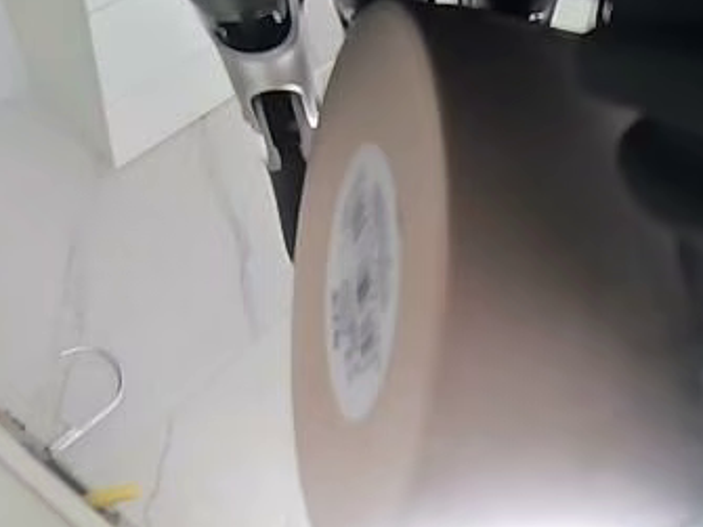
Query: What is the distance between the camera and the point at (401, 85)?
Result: It's roughly 8.3 centimeters from the lens.
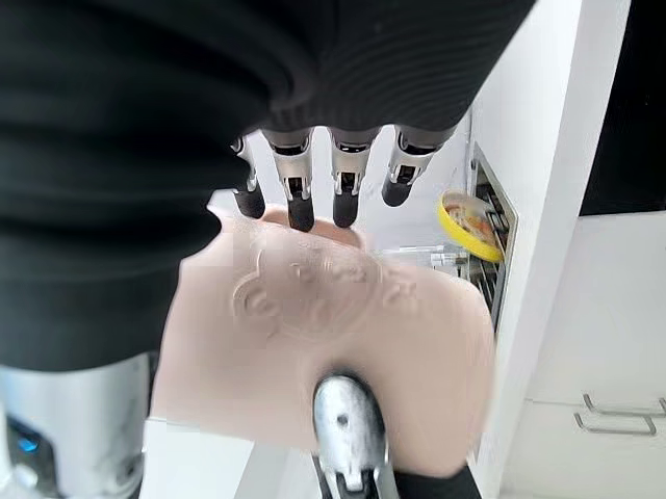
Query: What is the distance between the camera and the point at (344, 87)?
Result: It's roughly 7.6 centimeters from the lens.
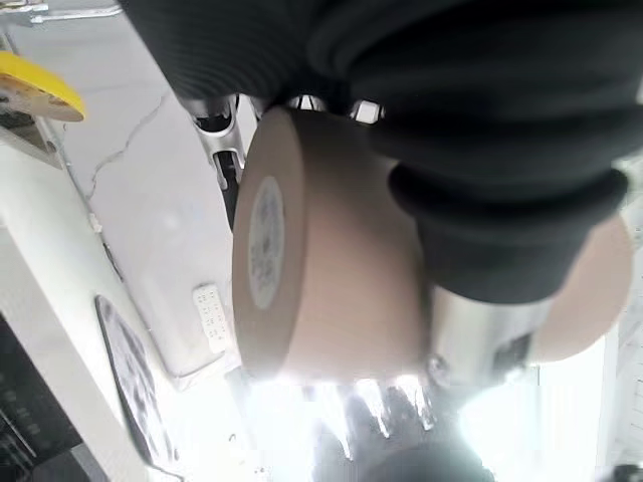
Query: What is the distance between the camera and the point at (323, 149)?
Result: It's roughly 7.9 centimeters from the lens.
